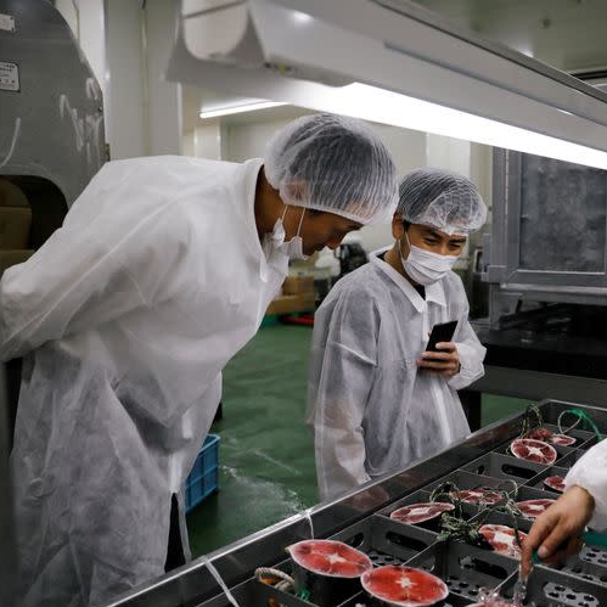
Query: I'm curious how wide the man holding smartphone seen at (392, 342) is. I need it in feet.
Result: 1.6ft
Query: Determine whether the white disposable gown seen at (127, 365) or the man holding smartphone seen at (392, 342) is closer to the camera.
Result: the white disposable gown
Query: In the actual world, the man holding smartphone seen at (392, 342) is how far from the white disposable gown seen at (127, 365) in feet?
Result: 2.5ft
